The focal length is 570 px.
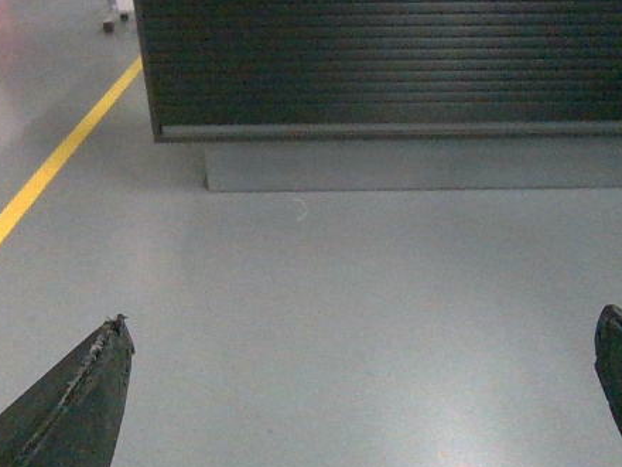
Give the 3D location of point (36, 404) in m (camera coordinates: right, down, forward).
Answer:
(-0.037, 0.023, 0.078)

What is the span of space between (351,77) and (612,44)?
51.4 cm

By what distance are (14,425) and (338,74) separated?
1117 millimetres

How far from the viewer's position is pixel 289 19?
1.07 meters

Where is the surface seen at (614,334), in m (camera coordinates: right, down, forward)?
(0.050, 0.017, 0.094)

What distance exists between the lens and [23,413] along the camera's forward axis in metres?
0.08

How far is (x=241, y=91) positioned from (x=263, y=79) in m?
0.05

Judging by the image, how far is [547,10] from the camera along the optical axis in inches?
42.09

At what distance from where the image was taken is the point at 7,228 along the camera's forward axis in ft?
3.95

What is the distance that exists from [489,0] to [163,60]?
2.115ft

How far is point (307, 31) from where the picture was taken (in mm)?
1088

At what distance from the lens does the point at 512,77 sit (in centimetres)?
113.9

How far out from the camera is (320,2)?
1059mm

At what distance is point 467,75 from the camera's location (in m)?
1.14

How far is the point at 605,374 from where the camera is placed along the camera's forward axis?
9.7cm

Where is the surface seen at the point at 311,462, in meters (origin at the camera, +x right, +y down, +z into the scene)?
(0.001, 0.296, 0.747)
